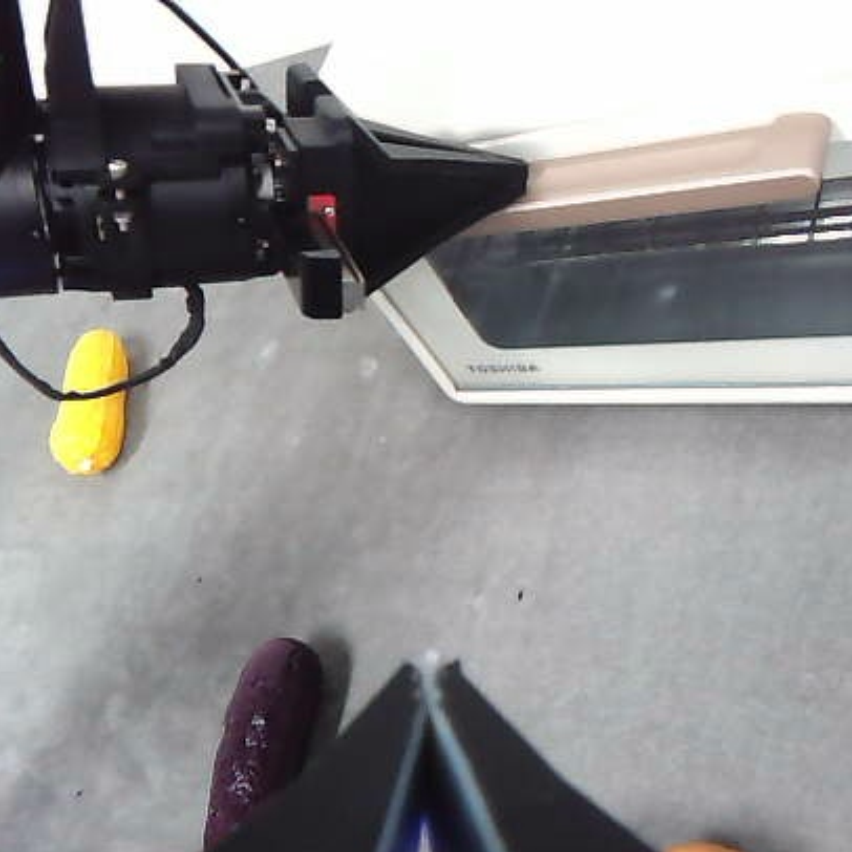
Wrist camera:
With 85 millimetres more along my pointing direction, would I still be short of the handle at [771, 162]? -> yes
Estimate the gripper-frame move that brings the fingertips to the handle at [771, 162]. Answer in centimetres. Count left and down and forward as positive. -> -10.4, -6.4, 19.7
